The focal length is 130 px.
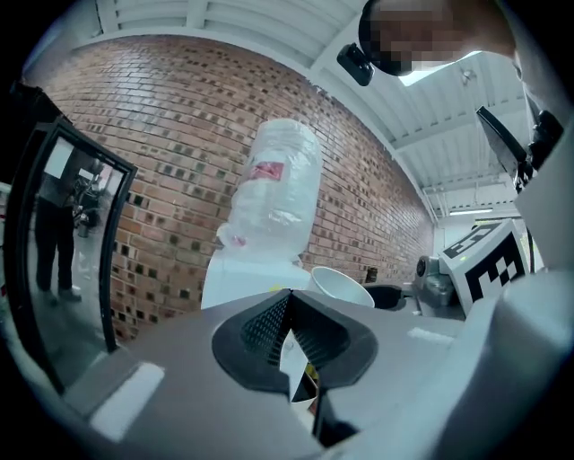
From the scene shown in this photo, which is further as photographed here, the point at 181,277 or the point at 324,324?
the point at 181,277

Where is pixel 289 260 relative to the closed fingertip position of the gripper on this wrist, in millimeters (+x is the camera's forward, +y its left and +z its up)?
(260, 5, -37)

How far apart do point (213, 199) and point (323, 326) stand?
0.649 meters

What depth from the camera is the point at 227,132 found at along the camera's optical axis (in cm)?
59.3

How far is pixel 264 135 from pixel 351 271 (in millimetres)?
1034

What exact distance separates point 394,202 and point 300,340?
184.3 centimetres

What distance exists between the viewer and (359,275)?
101.5cm

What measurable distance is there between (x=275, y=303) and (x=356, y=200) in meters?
1.120

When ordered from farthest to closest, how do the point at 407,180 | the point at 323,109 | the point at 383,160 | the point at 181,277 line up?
1. the point at 407,180
2. the point at 383,160
3. the point at 323,109
4. the point at 181,277

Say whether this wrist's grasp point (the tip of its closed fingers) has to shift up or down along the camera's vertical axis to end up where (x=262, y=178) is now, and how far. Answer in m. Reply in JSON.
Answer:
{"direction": "up", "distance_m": 0.175}

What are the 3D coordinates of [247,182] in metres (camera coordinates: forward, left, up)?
(0.338, 0.108, 0.118)

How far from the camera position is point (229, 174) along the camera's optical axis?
1.979 feet

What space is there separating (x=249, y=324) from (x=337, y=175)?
1047mm

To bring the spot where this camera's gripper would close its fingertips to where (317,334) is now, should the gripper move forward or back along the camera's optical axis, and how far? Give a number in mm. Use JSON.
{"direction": "back", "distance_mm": 37}

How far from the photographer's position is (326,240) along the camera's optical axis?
0.857m

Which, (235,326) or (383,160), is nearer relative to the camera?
(235,326)

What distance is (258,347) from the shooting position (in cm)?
6.7

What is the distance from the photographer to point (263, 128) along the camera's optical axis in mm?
372

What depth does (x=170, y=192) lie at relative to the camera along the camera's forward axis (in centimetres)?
48.2

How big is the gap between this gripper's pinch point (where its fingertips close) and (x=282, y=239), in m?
0.225

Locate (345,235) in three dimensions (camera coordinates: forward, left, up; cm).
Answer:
(94.3, -42.0, -6.0)

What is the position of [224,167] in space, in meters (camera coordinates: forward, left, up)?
(0.593, 0.309, 0.293)

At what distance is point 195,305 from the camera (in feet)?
1.666

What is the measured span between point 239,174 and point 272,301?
2.180ft

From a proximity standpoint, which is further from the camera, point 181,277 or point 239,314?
point 181,277

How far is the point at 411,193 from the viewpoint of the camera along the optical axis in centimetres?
176.8

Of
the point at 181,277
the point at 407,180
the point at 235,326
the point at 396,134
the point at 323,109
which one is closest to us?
the point at 235,326
